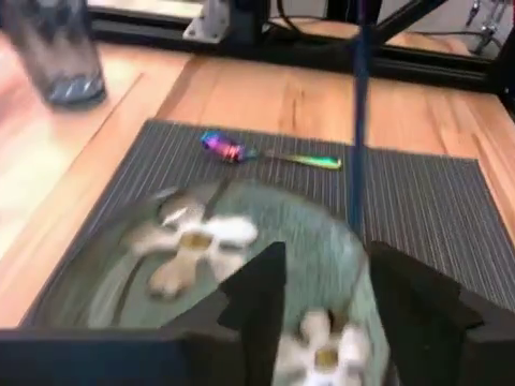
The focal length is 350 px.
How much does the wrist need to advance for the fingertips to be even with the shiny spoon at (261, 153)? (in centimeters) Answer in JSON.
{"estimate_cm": 25.0}
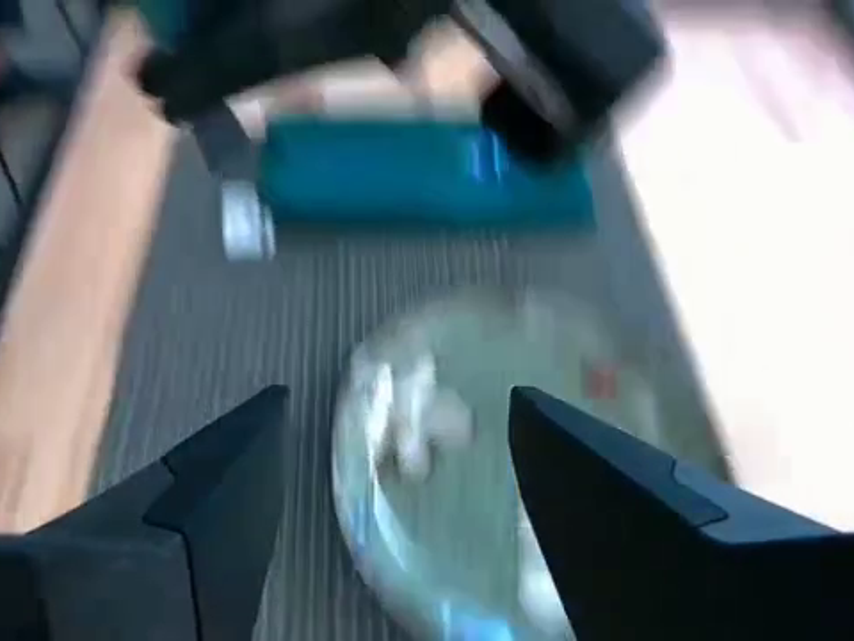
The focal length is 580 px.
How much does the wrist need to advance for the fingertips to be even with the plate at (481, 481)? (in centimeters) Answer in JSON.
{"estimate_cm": 17.6}
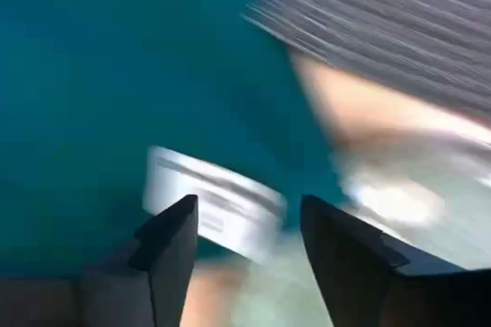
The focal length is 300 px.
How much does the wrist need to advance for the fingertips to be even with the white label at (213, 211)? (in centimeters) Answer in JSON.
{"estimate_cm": 4.8}
